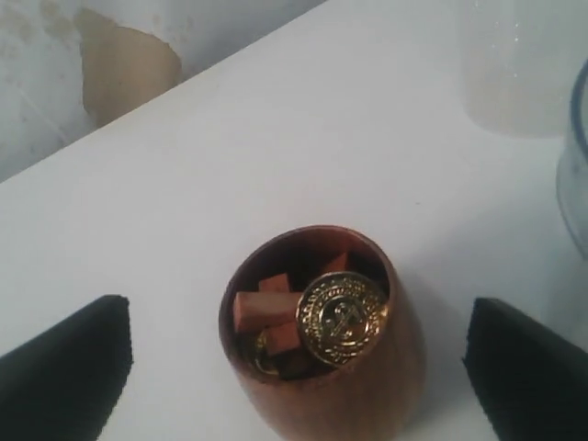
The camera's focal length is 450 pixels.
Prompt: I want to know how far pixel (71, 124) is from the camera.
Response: 491 mm

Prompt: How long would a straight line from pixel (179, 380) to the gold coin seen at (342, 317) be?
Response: 118 mm

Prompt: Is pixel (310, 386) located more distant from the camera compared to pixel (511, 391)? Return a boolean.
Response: true

